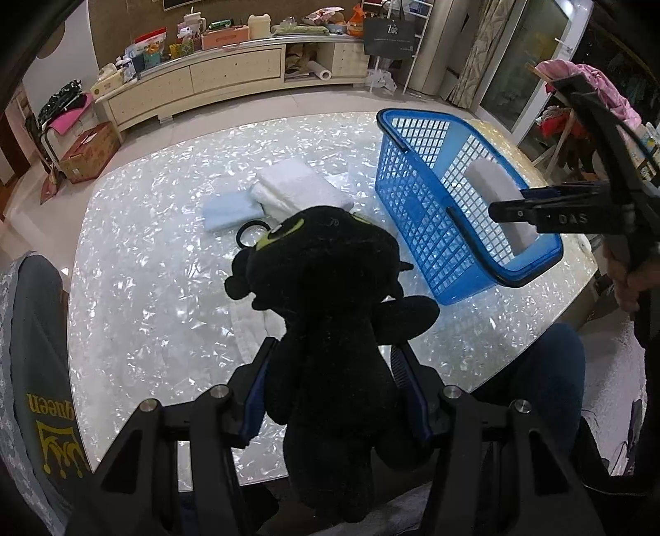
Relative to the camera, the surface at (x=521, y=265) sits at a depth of 20 cm.
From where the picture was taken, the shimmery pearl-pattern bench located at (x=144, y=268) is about 28 cm away.
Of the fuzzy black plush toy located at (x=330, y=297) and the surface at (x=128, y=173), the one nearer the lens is the fuzzy black plush toy located at (x=330, y=297).
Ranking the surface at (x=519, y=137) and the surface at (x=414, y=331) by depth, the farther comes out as the surface at (x=519, y=137).
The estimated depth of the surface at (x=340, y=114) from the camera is 49 cm.
